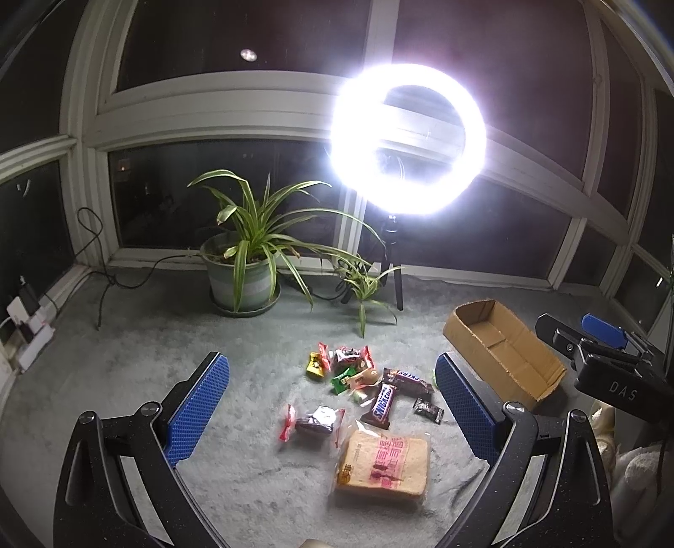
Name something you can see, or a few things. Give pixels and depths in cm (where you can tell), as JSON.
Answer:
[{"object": "empty cardboard box", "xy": [504, 352], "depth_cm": 46.2}, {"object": "potted spider plant", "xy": [247, 269]}, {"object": "bagged bread slice", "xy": [383, 466], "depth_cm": 23.5}, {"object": "power strip", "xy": [37, 345]}, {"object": "ring light", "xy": [407, 139]}]

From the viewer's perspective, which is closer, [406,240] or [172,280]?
[172,280]

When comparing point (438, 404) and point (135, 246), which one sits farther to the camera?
point (135, 246)

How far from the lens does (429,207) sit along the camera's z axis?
0.42m

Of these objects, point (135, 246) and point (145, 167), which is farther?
point (135, 246)

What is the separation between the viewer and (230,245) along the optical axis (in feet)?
1.62

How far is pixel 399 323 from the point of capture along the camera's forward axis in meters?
0.52

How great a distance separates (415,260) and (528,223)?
441 millimetres

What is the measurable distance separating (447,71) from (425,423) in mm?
725

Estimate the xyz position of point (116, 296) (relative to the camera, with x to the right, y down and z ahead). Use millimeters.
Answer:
(-493, 38, 440)

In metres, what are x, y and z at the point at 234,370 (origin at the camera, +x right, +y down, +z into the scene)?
(-0.151, 0.141, 0.365)

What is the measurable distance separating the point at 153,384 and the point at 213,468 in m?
0.16

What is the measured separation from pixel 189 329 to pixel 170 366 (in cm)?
9.1

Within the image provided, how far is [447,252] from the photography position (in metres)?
0.70

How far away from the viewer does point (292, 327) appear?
1.541ft

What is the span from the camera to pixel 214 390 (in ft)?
0.31

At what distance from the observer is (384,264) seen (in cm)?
50.4

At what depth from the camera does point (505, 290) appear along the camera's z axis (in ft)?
2.33
